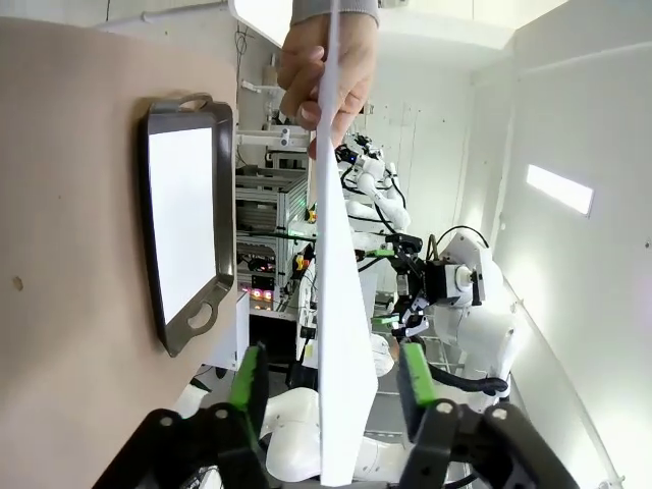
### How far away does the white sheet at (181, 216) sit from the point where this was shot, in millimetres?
It's 587 mm away.

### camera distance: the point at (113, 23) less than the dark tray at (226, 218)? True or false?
False.

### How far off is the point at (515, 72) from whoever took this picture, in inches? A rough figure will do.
Maybe 130 in.

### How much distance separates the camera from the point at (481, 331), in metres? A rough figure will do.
I'd say 0.60 m.

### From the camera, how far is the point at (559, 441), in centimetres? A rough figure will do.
203 cm or so.

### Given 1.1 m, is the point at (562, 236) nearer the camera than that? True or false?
False.

